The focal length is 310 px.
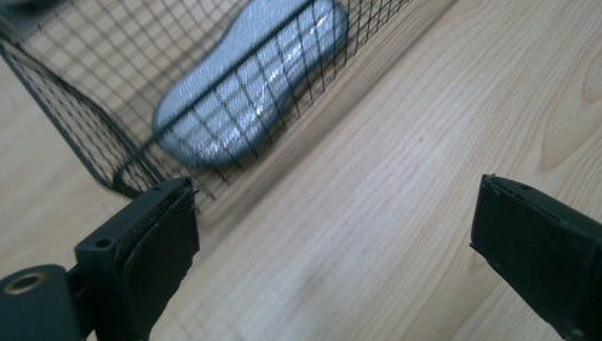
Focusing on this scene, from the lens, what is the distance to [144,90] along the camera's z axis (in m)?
0.261

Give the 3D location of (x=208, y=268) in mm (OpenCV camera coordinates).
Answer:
(-57, 61, 192)

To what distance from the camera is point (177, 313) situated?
185 mm

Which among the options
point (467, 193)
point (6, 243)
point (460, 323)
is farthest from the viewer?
point (6, 243)

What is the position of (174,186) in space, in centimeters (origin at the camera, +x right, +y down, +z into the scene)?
(-3.4, 0.4, 8.3)

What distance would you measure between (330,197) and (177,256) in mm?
127

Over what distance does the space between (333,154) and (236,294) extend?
0.106 meters

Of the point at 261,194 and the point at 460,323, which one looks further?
the point at 261,194

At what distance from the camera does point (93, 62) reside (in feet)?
0.944

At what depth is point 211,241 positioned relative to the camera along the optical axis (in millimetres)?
199

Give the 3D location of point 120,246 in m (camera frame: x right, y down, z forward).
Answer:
(-0.035, 0.015, 0.059)

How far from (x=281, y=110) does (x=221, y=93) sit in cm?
4.4

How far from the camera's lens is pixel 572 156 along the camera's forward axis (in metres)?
0.177

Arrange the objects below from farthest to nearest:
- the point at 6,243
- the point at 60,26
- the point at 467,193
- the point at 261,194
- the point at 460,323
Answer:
the point at 60,26 > the point at 6,243 > the point at 261,194 > the point at 467,193 > the point at 460,323

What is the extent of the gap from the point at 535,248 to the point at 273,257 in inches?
5.50

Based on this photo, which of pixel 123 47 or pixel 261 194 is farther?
pixel 123 47

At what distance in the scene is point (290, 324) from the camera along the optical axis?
0.170 m

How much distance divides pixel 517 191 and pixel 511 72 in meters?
0.170

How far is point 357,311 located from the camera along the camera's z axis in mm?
166

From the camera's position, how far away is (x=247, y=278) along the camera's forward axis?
18.5cm

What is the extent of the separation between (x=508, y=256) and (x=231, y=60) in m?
0.213

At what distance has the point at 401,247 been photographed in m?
0.175

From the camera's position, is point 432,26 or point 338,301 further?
point 432,26
